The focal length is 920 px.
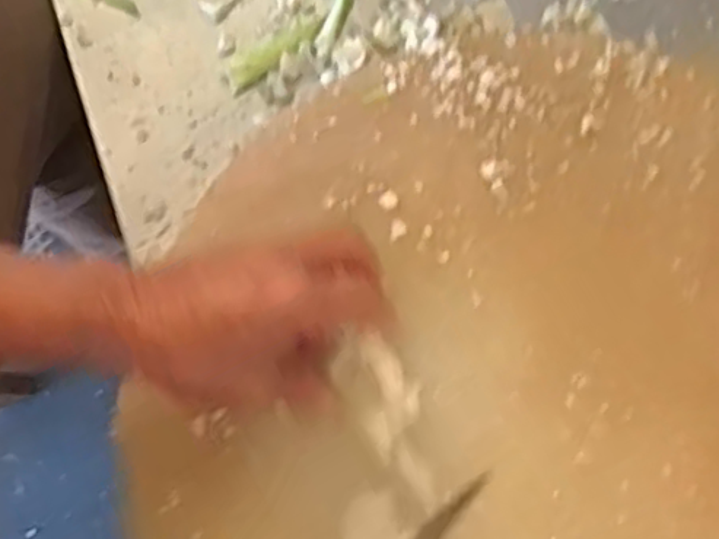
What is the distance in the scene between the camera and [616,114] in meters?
0.489

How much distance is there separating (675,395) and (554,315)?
7.0 centimetres

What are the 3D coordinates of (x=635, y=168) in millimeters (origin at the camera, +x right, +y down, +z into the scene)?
(142, -53, 486)

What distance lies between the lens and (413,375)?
46.7cm

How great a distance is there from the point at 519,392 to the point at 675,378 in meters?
0.078

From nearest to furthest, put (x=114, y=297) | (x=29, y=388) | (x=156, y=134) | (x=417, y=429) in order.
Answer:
(x=114, y=297) → (x=417, y=429) → (x=156, y=134) → (x=29, y=388)

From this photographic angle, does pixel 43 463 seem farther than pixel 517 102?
Yes

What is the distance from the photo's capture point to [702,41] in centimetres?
53.3

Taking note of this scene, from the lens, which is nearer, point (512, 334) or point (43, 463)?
point (512, 334)

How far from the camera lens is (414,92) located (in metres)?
0.485

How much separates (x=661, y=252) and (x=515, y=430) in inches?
4.66

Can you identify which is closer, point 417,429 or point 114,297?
point 114,297

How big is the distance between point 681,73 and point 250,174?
9.23 inches

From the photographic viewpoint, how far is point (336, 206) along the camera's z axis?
0.475 meters

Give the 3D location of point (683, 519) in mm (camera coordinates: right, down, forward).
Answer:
(156, 121, 461)

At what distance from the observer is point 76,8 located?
20.48 inches

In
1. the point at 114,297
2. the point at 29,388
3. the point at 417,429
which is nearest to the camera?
the point at 114,297

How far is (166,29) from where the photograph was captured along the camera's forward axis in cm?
52.3

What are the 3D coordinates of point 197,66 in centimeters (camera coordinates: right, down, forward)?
(-9.3, -11.7, 51.8)

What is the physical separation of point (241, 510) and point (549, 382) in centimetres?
16.6

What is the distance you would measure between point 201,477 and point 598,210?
243 millimetres

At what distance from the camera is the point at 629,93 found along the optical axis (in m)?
0.490

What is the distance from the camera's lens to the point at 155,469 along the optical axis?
0.447m
